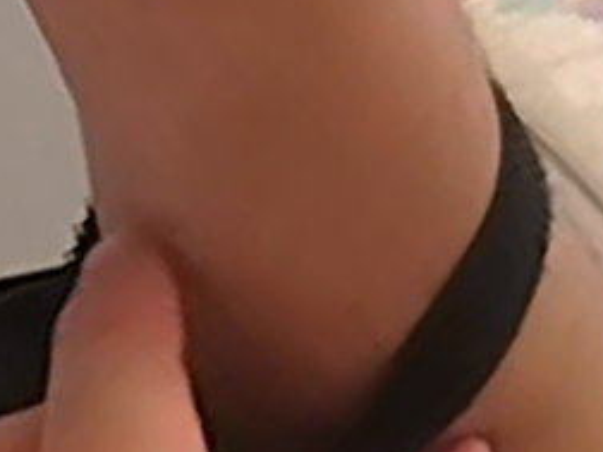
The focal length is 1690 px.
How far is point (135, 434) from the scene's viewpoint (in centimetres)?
21.5

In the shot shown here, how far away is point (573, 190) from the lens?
5.632 feet

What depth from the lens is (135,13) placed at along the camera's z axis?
0.692ft

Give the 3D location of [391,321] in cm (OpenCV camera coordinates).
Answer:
(1.3, 1.4, 24.5)

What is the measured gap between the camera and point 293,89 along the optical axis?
21.9cm

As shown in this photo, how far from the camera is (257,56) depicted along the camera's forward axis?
21.4cm

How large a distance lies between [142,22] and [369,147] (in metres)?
0.037

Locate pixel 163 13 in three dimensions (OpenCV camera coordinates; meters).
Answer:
(-0.017, -0.026, 0.208)

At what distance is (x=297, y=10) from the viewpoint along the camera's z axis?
0.704ft

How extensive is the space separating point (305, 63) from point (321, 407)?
5.7 cm

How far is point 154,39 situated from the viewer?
0.213 metres

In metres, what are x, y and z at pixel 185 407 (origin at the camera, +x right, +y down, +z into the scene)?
(-0.015, 0.023, 0.221)

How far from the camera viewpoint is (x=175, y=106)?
22.0 centimetres

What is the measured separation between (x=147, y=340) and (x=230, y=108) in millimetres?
33

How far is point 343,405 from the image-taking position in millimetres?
251
